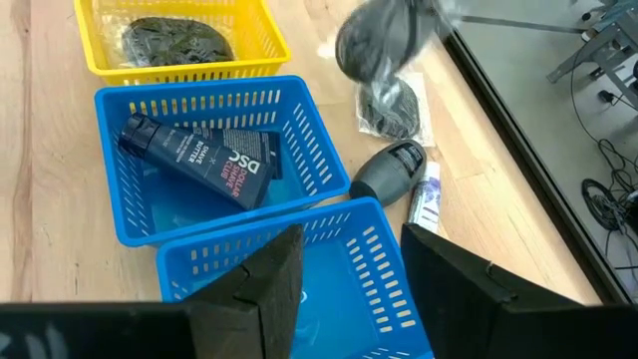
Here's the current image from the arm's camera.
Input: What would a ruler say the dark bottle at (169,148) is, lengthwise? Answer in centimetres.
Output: 10.1
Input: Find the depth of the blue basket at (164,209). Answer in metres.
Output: 0.242
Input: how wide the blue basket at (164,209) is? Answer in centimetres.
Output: 15.0
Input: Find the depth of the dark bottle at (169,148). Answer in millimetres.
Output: 213
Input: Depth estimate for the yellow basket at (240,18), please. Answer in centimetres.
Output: 33.1
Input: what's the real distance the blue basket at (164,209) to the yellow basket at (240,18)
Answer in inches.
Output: 8.3
